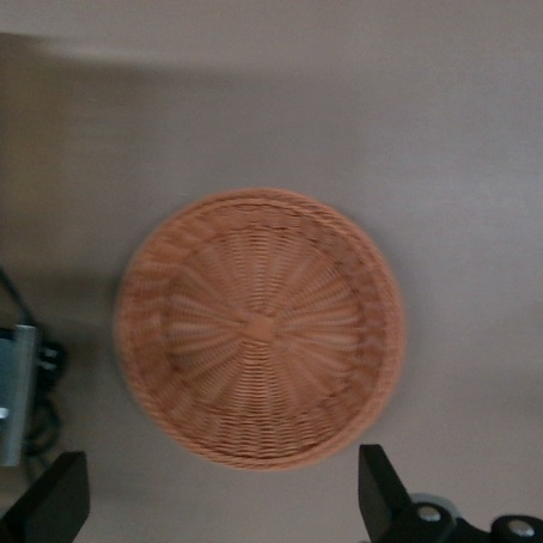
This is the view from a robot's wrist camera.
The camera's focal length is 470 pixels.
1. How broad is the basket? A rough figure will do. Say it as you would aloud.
two hundred ninety-five millimetres
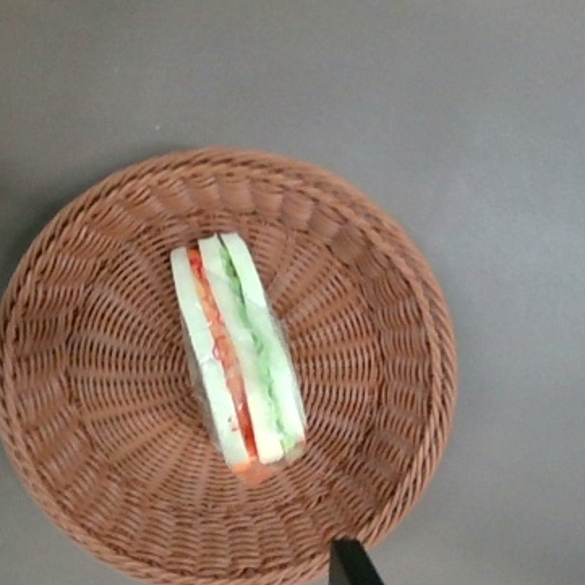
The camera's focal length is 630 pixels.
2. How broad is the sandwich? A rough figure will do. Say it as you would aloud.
fifty-four millimetres
